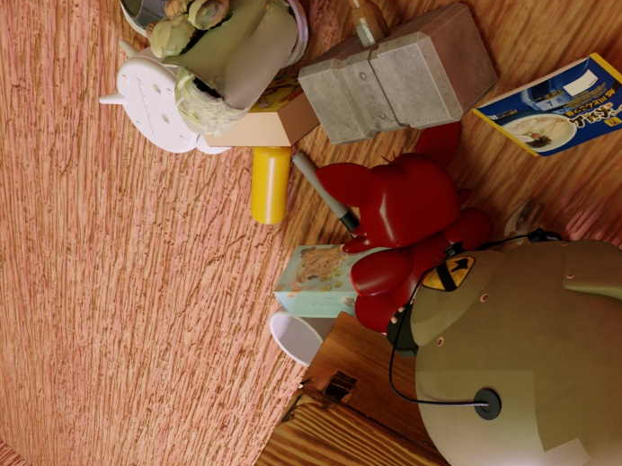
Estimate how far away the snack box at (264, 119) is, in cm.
87.4
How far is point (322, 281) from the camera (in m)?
0.930
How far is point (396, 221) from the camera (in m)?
0.757
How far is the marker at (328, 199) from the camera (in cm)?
96.4
